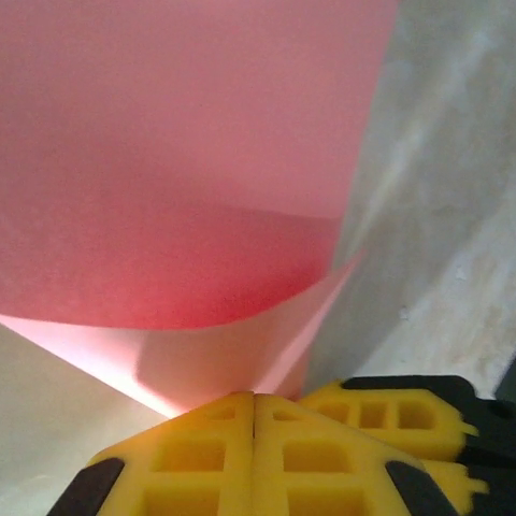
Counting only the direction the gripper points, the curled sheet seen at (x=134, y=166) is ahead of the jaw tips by 10 mm.
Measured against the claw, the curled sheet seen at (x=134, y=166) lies left.
